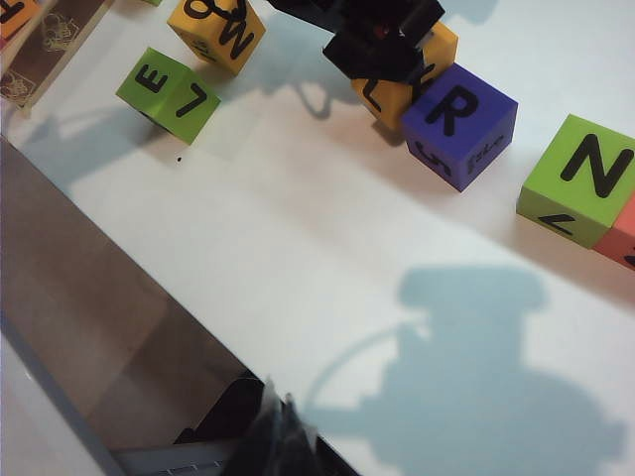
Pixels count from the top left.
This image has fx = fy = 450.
Looking at the picture, what's the actual width of the purple cube seen at (459, 124)?
(A) 13.0cm (B) 18.2cm (C) 9.2cm (D) 6.6cm
D
